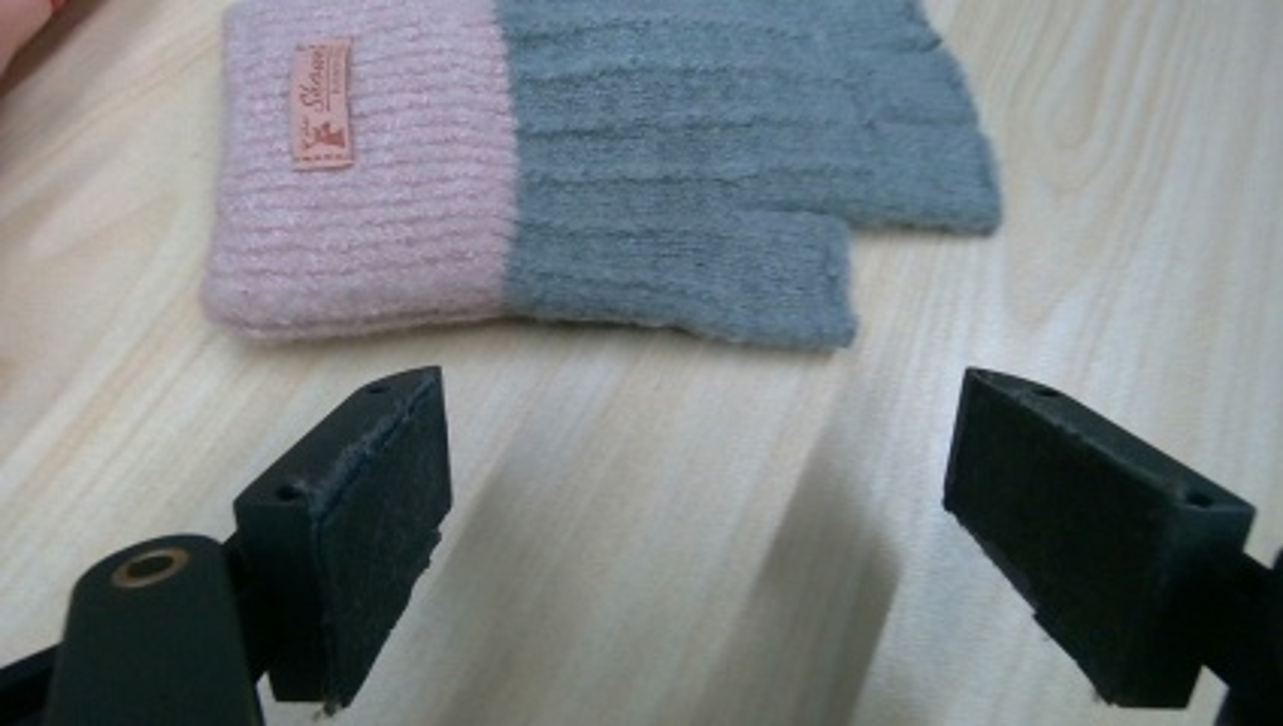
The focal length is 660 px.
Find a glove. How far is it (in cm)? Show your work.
Pixel: (624, 158)
Opposite edges: (222, 173), (990, 173)
Apparent size = 990 − 222 = 768 px
Physical size ≈ 15.7 cm
Depth = focal length × physical size ÷ apparent size = 660 × 15.7 ÷ 768 = 13.5 cm
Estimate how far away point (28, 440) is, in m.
0.114
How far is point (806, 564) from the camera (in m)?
0.113
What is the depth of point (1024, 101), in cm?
15.7
